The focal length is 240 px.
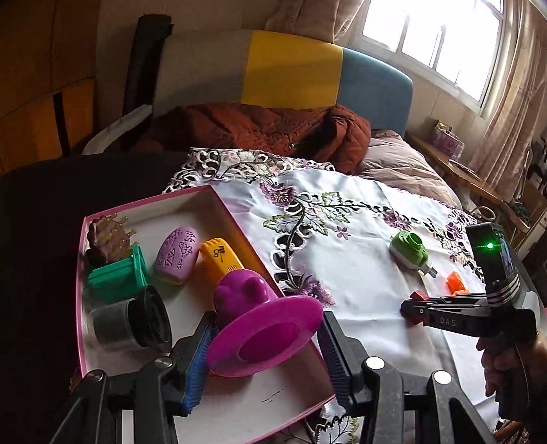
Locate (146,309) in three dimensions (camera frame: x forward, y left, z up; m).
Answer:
(0.152, 0.094, -0.062)

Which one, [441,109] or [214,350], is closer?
[214,350]

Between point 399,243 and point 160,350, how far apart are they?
33.7 cm

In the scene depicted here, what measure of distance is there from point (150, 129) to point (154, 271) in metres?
0.752

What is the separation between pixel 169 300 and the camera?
21.5 cm

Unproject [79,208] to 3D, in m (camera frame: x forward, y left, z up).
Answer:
(0.302, 0.317, 0.034)

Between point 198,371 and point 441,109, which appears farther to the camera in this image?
point 441,109

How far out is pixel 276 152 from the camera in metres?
0.661

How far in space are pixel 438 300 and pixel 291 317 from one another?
24.3cm

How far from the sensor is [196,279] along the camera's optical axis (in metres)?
0.241

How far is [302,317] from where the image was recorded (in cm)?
9.7

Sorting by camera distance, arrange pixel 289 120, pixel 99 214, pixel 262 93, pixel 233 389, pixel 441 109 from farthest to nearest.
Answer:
pixel 441 109 → pixel 262 93 → pixel 289 120 → pixel 99 214 → pixel 233 389

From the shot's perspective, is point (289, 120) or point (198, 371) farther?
point (289, 120)

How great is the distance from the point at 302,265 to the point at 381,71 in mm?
1023

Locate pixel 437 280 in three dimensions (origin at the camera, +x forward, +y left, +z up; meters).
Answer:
(0.322, -0.272, -0.087)

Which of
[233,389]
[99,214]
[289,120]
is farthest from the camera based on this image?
[289,120]

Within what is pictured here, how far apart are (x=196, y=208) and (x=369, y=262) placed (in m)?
0.255

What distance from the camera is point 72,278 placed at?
8.21 inches

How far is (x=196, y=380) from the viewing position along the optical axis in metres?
0.068

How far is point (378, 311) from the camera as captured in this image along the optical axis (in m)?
0.252

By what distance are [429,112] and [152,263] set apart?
1.637m

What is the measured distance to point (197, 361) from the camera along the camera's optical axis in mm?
73

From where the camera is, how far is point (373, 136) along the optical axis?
92.3 centimetres
